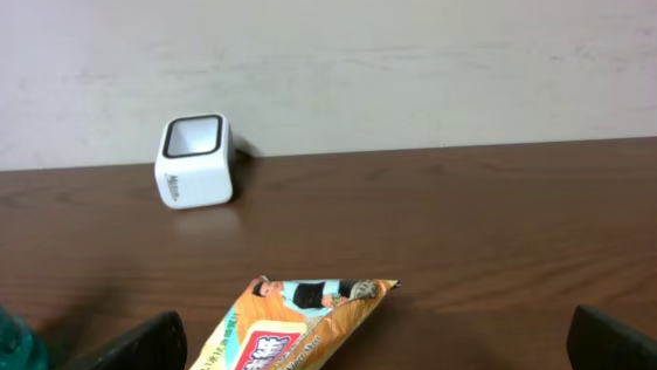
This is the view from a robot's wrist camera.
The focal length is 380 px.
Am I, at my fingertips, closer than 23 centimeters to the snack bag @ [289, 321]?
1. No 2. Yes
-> 2.
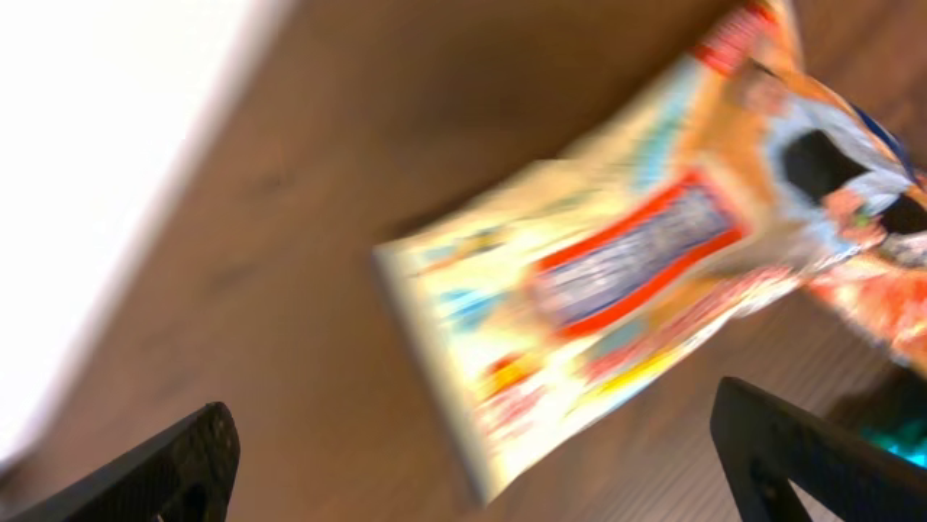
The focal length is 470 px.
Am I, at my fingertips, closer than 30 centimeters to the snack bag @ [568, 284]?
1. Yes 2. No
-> 1.
